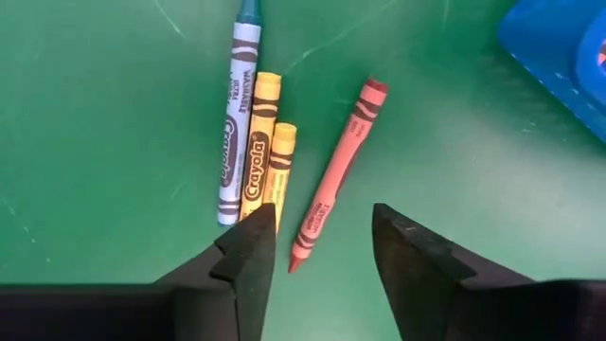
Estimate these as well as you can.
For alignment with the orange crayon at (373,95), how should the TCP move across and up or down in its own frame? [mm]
right 14 mm / up 42 mm
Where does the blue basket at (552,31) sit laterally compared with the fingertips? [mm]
right 49 mm
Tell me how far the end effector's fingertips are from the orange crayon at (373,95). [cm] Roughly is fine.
5 cm
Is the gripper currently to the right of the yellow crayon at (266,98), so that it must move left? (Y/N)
Y
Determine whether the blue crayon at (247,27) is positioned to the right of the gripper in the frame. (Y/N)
N
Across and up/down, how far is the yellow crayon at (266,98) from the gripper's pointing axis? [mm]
left 23 mm / up 41 mm
